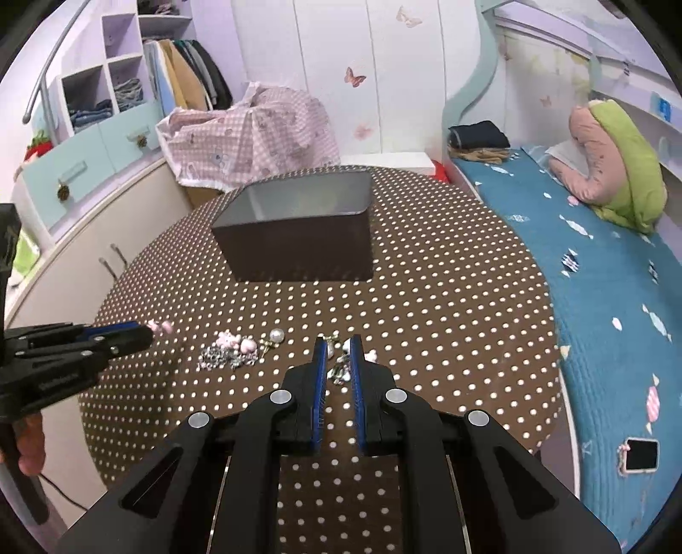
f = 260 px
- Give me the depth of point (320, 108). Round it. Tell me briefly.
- I'd estimate 1.19 m.
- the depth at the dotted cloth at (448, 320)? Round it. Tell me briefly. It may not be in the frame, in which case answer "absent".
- I'd say 0.19 m.
